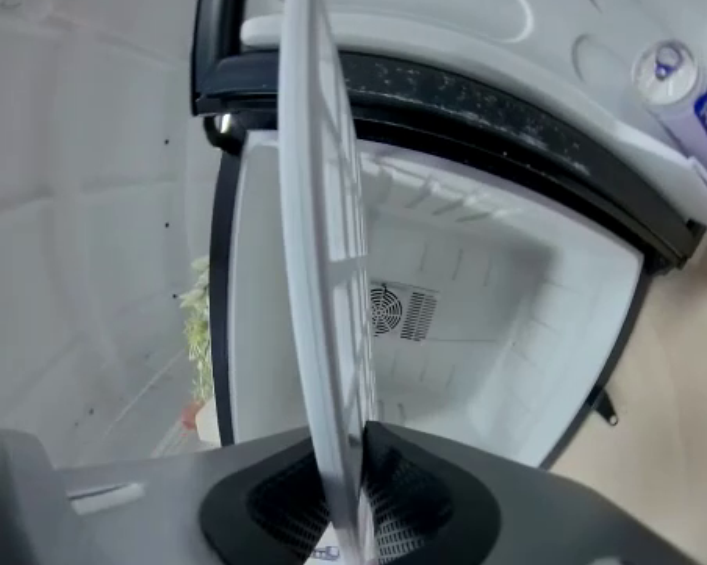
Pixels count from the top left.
Check if the point at (157, 407) is closer to camera than the point at (205, 329). Return a boolean.
false
Check if the point at (180, 374) is closer to camera than the point at (241, 349). Return a boolean.
false
Check if the point at (197, 309) is closer to camera than the point at (504, 138). Return a boolean.
false
Work out how far the point at (579, 288) is from the point at (197, 309). Give it in inches.
approx. 19.8 inches
